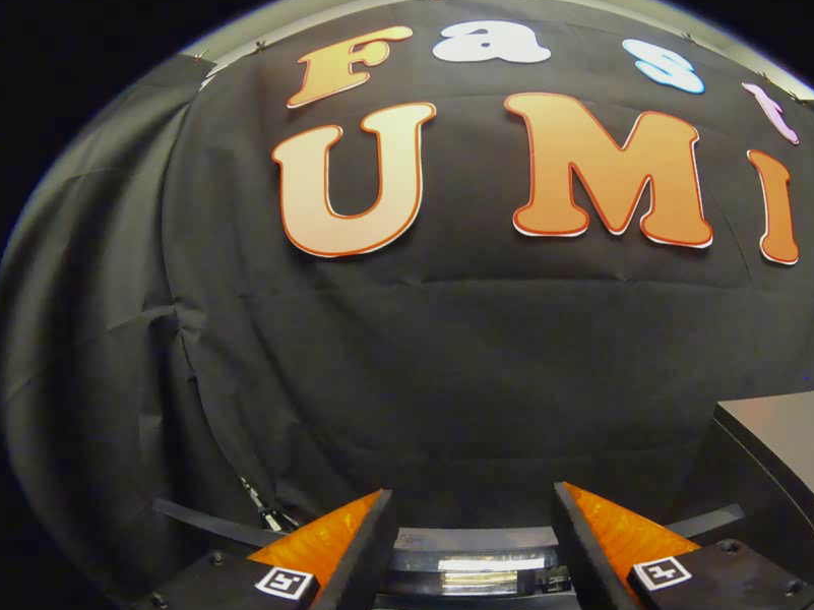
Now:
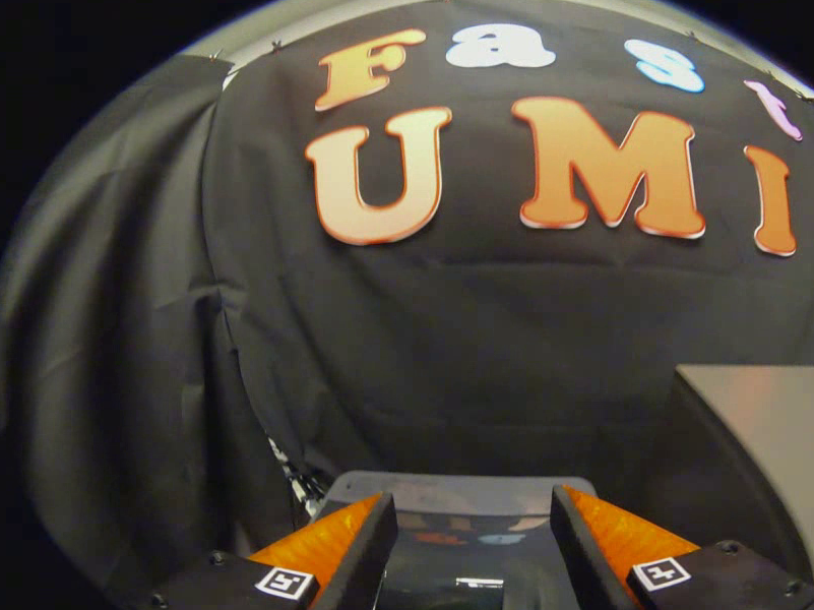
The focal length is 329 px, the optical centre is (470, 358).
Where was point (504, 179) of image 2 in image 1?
[495, 182]
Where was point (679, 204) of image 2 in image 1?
[686, 211]
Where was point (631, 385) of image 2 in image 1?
[633, 411]
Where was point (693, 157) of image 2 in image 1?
[698, 160]
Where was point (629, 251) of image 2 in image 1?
[633, 263]
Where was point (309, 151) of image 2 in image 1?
[277, 153]
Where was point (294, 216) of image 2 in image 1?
[258, 226]
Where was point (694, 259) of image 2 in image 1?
[701, 271]
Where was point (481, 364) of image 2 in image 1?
[467, 393]
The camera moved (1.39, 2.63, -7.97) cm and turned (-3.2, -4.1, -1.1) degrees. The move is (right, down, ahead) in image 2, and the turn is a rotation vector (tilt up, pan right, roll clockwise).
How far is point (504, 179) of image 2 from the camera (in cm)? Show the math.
Same point in image 1: (495, 182)
Lens distortion: too large to triangulate
Estimated depth ≈ 48.7 cm
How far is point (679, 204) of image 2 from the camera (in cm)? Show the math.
Same point in image 1: (686, 211)
Lens distortion: too large to triangulate
Estimated depth ≈ 45.1 cm
